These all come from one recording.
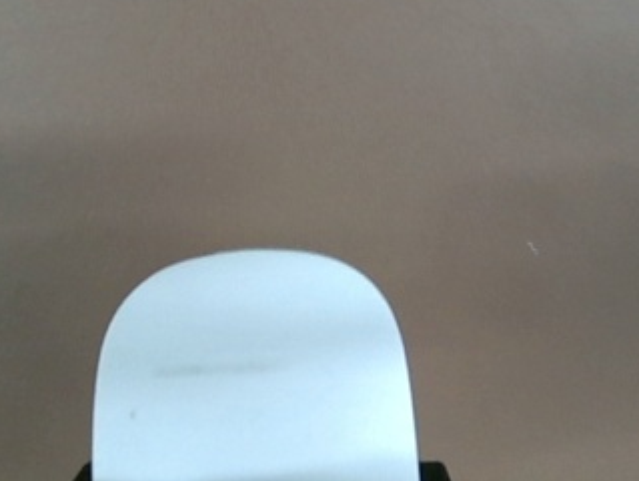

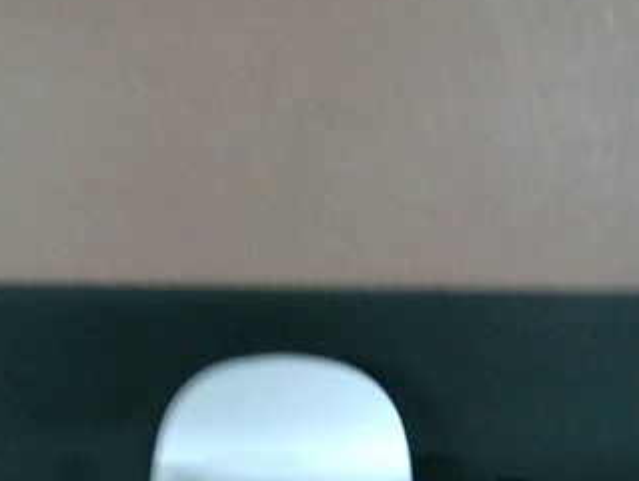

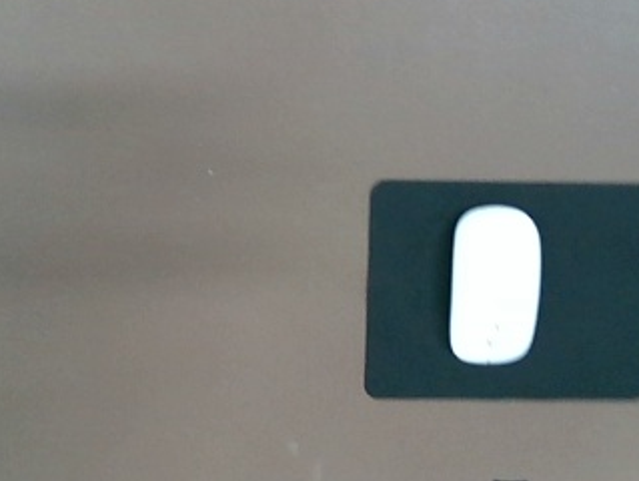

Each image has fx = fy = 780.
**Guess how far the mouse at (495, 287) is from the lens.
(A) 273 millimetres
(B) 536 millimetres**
(B) 536 millimetres

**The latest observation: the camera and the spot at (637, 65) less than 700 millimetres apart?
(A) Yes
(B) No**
(A) Yes

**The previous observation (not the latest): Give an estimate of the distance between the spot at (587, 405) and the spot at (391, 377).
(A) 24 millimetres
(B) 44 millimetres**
(B) 44 millimetres

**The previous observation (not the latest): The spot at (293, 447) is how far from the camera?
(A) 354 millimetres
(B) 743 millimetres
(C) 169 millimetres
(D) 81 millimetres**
(C) 169 millimetres

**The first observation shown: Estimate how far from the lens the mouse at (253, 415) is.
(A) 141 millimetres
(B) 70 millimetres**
(A) 141 millimetres

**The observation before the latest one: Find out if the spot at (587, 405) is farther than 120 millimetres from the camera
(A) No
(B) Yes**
(B) Yes

